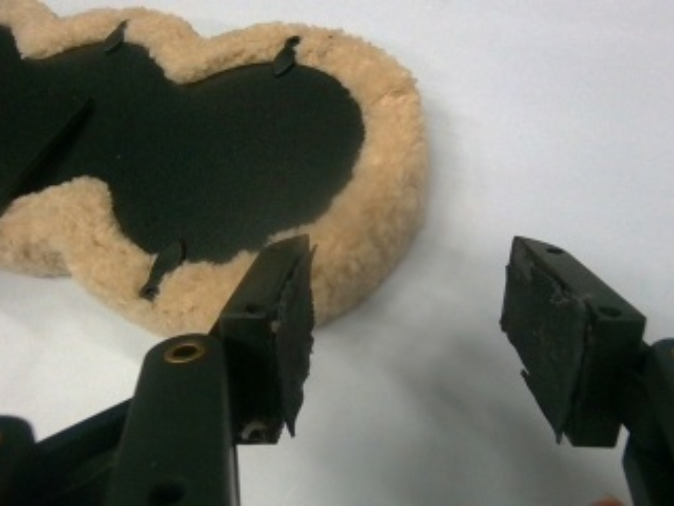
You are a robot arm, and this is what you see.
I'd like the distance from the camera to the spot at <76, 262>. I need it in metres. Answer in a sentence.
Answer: The estimated depth of the spot at <76, 262> from the camera is 0.145 metres.
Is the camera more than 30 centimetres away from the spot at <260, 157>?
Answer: No.
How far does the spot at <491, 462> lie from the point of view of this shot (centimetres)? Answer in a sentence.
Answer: The spot at <491, 462> is at a depth of 11.8 centimetres.
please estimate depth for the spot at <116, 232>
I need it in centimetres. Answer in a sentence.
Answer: Relative to the camera, the spot at <116, 232> sits at a depth of 15.0 centimetres.
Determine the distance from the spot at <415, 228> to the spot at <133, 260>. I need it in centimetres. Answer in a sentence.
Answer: Measured point to point, the spot at <415, 228> and the spot at <133, 260> are 9.1 centimetres apart.
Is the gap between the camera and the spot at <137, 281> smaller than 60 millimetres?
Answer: No.
